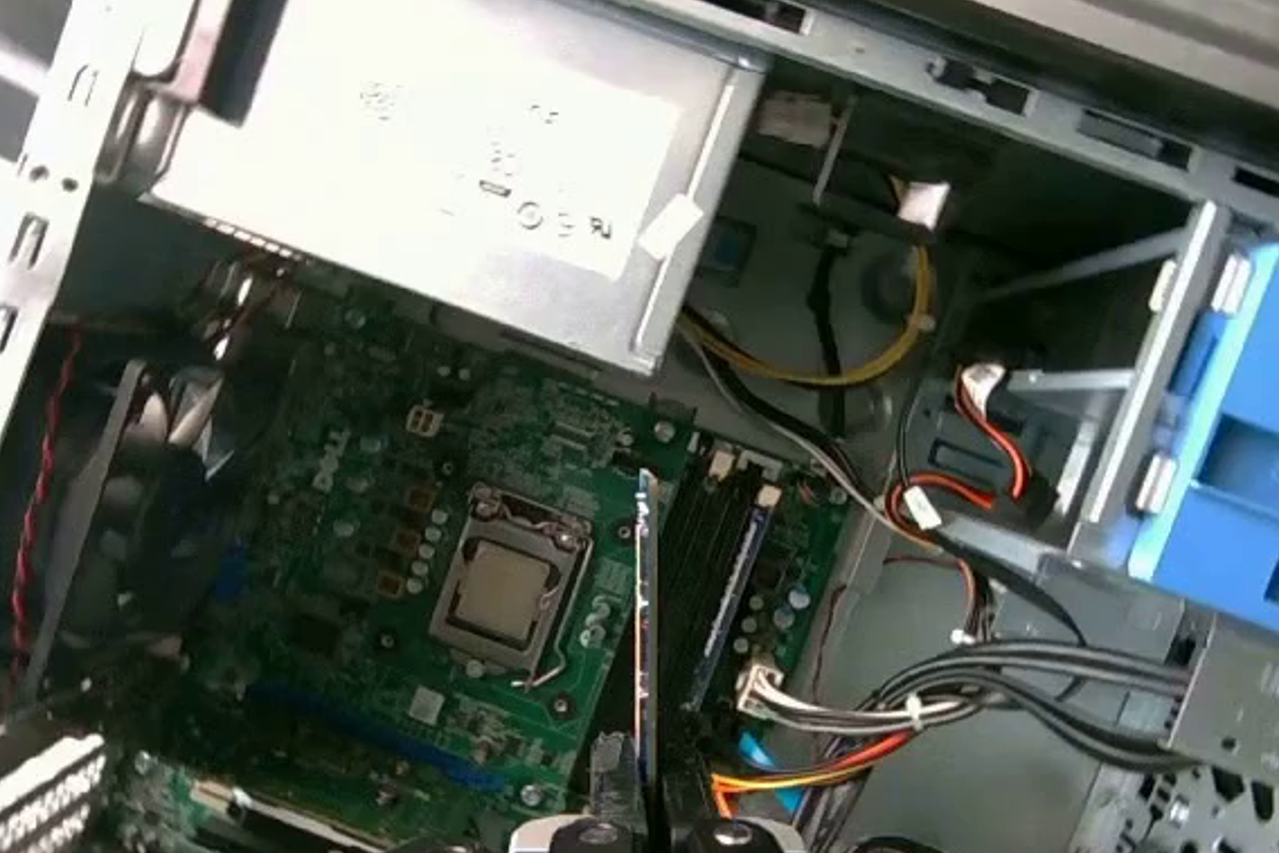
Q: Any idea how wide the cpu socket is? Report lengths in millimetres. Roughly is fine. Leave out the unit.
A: 47
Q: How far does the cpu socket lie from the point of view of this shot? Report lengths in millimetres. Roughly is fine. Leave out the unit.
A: 354
